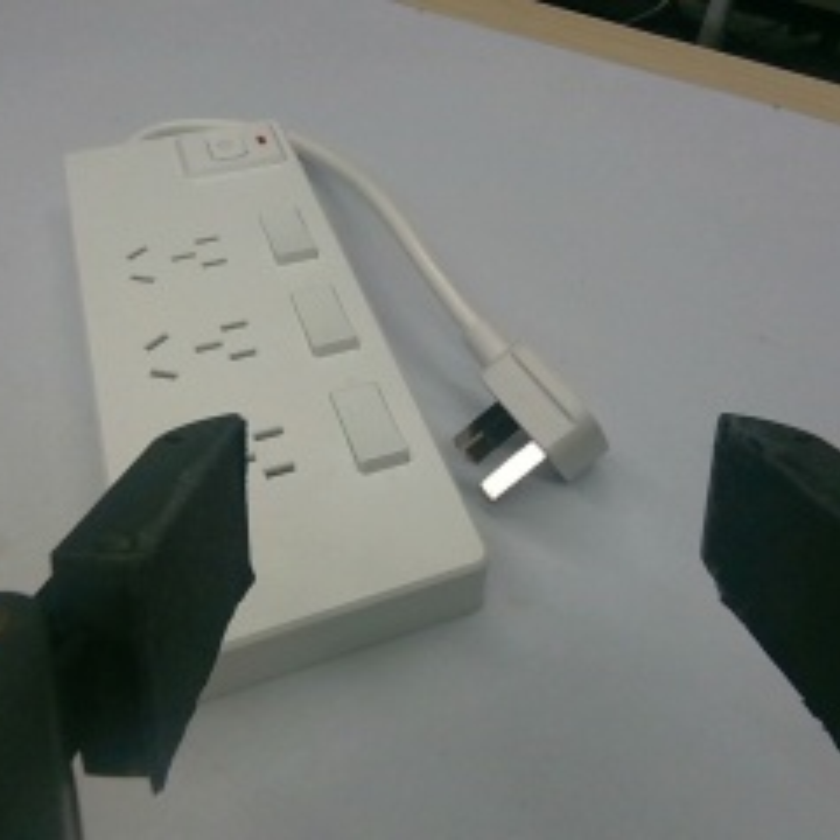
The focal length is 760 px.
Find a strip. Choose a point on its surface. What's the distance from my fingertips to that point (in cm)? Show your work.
Where the fingertips would meet: pixel (468, 463), depth ~ 11.2 cm
Strip: pixel (194, 316), depth ~ 23.4 cm
Ahead = object depth - fingertip depth = 23.4 - 11.2 = 12.2 cm
Right of the fingertips ~ -7.5 cm
Down from the fingertips ~ -3.8 cm
Total distance = sqrt(ahead**2 + right**2 + down**2) = sqrt(12.2**2 + (-7.5)**2 + (-3.8)**2) = 14.8 cm
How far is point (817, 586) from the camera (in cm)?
7.8
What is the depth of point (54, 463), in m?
0.228
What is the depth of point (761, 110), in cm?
36.5
